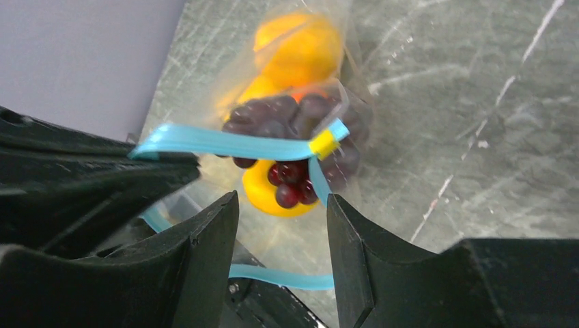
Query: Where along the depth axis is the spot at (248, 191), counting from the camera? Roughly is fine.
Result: About 29 centimeters.
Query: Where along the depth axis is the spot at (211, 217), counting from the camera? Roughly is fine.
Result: About 11 centimeters.
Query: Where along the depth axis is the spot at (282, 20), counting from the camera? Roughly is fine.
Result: About 30 centimeters.
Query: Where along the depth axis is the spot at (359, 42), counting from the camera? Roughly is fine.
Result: About 34 centimeters.
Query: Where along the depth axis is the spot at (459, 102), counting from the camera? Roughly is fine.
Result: About 28 centimeters.
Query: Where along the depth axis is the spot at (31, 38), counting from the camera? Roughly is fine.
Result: About 41 centimeters.
